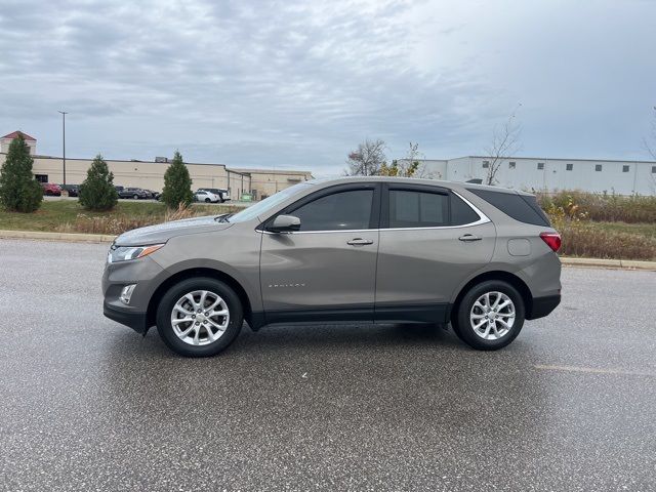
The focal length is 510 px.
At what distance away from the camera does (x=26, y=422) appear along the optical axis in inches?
136

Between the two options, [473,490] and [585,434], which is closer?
[473,490]

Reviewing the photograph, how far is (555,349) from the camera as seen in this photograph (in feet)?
18.2

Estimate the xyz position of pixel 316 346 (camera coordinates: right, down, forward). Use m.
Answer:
(-0.12, 1.05, 5.35)

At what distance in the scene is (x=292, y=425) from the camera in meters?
3.58

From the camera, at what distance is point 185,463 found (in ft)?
10.00

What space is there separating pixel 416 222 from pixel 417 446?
2427 mm

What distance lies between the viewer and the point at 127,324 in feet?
15.4

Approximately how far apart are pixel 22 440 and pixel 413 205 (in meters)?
3.82

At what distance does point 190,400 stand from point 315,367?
4.06ft

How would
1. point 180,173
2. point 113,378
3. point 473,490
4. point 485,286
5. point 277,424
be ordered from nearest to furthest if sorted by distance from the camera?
point 473,490
point 277,424
point 113,378
point 485,286
point 180,173

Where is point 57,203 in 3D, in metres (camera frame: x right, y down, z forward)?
(-16.51, -2.60, 31.41)

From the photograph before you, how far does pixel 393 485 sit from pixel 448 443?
0.68 metres

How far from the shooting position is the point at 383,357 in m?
5.07

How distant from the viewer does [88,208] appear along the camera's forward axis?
2959 cm

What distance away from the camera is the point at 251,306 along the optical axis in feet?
15.8

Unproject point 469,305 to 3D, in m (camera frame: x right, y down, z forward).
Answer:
(1.44, 0.61, 5.23)

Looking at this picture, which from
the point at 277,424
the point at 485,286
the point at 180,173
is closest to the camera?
the point at 277,424

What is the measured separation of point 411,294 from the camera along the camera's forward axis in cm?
510

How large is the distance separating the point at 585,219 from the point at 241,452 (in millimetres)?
24959

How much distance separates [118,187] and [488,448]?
65.6 meters

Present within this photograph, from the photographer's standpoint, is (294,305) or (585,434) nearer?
(585,434)

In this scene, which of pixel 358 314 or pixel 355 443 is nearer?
pixel 355 443
